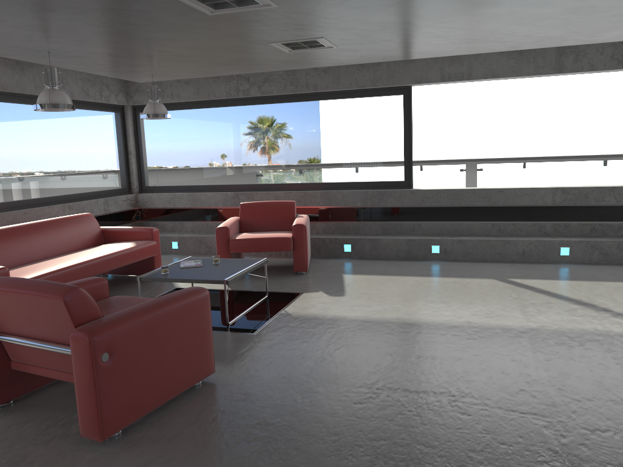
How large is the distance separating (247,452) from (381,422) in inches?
31.0

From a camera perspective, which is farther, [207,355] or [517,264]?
[517,264]

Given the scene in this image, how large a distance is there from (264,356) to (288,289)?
2039 mm

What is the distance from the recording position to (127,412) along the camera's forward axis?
309cm

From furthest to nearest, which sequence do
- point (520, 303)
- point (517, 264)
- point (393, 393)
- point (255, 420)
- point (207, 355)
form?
1. point (517, 264)
2. point (520, 303)
3. point (207, 355)
4. point (393, 393)
5. point (255, 420)

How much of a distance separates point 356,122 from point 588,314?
4443mm

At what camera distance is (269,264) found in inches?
303

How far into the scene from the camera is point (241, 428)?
3.12 metres

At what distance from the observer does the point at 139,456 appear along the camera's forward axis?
287cm

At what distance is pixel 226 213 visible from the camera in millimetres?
8838

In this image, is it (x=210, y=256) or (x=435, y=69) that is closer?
(x=435, y=69)

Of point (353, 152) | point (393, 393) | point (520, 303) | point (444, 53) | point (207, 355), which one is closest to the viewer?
point (393, 393)

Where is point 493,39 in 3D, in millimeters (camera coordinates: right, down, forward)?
(1866, -1997, 5543)

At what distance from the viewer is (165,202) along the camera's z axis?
360 inches

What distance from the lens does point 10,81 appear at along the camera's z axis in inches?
267

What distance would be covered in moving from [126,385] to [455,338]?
104 inches

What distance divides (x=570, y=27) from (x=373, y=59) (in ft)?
7.29

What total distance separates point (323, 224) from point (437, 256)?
72.7 inches

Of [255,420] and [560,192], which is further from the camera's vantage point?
[560,192]

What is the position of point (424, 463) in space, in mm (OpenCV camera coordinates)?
(569, 1155, 2705)

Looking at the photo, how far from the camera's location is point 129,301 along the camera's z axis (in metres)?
4.01

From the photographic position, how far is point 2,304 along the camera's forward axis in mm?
3215

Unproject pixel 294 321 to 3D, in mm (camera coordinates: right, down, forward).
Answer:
(-163, 826, 5068)
